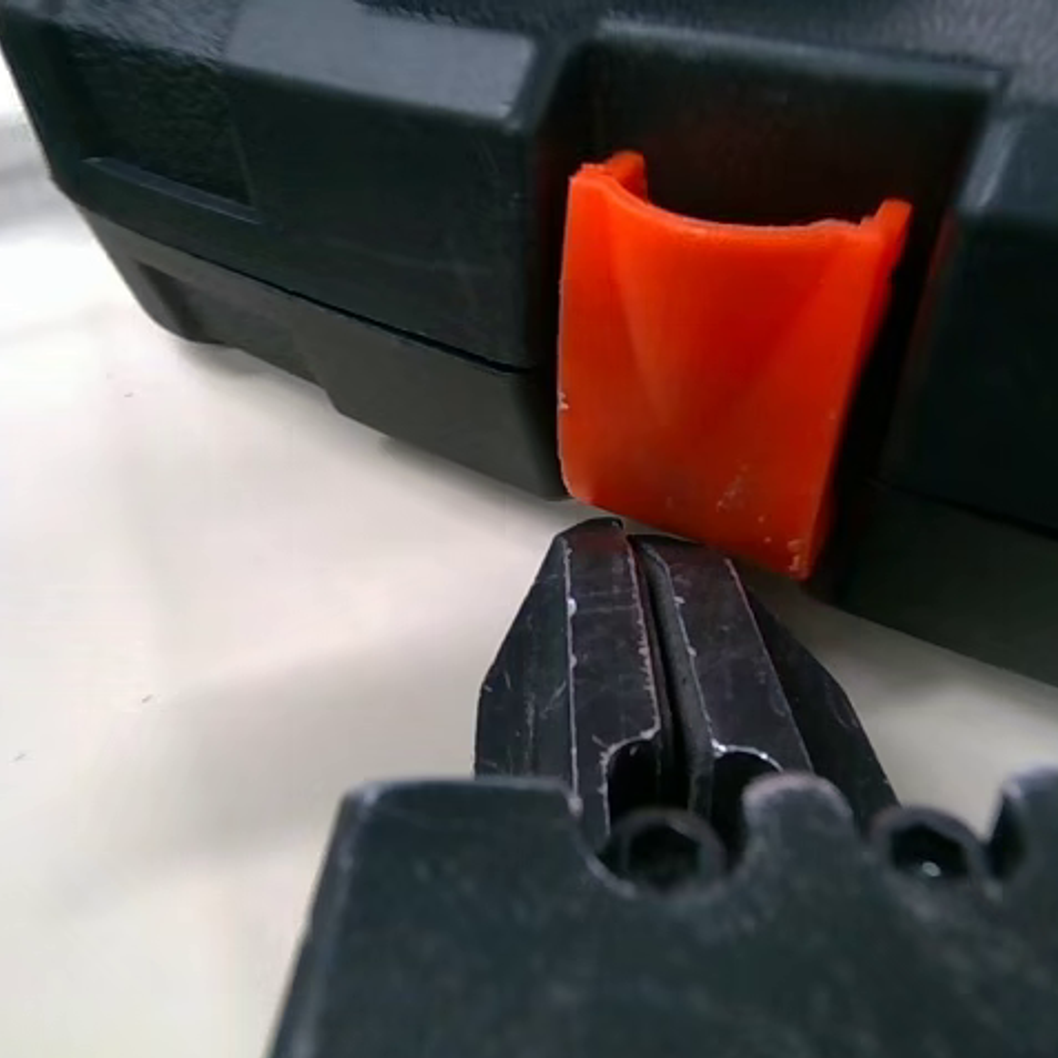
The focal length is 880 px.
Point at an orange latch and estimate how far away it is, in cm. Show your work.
Location: (721, 380)
Opposite edges: (559, 310), (854, 391)
Apparent span = √((854 − 559)² + (391 − 310)²) = 306 px
Physical span ≈ 2.7 cm
Depth = focal length × physical span ÷ apparent span = 880 × 2.7 ÷ 306 = 7.8 cm
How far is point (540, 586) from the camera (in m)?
0.079
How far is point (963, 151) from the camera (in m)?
0.064
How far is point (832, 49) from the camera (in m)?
0.066
